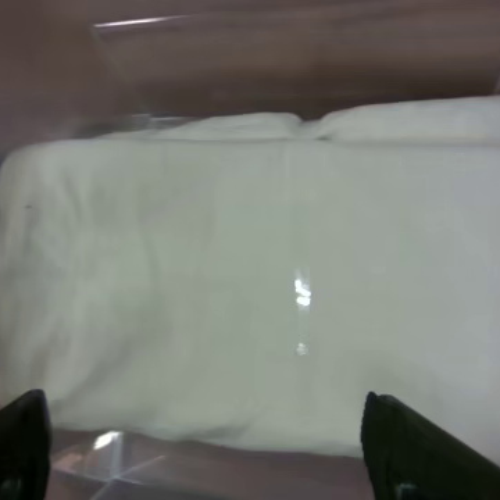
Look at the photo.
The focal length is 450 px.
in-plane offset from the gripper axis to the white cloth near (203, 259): left by 0.8 cm, down by 3.1 cm
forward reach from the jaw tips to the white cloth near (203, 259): 13.9 cm
